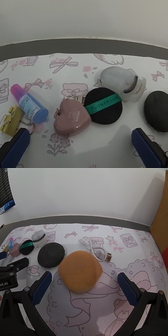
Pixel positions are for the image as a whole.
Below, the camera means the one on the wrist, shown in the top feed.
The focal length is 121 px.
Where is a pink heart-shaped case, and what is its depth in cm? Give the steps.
Location: (70, 118)
Edges: (64, 136), (80, 102)
Size in the image = sqrt((80 - 64)^2 + (136 - 102)^2) = 38 px
Actual size ≈ 3.6 cm
Depth = focal length * actual size / size in the image = 121 * 3.6 / 38 = 11.5 cm
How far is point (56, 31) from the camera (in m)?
0.203
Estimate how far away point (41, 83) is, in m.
0.152
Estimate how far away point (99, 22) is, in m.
0.190
